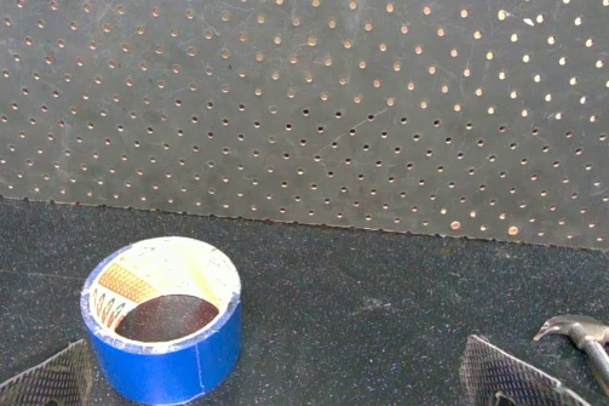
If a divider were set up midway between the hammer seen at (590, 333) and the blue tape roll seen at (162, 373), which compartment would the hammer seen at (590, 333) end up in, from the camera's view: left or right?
right
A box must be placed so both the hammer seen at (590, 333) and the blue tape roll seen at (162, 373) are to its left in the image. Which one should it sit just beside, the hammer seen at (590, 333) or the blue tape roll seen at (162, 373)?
the hammer
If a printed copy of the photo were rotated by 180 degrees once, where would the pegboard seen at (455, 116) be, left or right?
left
